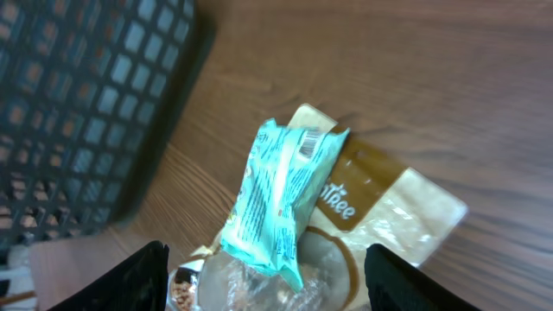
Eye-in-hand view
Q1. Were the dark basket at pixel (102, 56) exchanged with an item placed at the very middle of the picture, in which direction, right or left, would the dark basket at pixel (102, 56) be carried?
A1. Right

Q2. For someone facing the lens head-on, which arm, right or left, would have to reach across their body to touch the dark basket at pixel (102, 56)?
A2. Left

